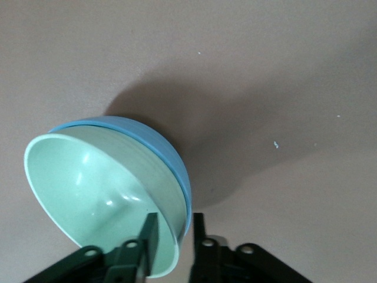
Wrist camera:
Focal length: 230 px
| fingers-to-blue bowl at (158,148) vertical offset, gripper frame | 56 millimeters up. |
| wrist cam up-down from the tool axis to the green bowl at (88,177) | 21 millimeters up. |
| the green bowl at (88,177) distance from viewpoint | 213 millimeters. |
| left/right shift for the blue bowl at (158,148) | 11 millimeters left. |
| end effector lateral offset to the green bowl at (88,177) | 84 millimeters left. |
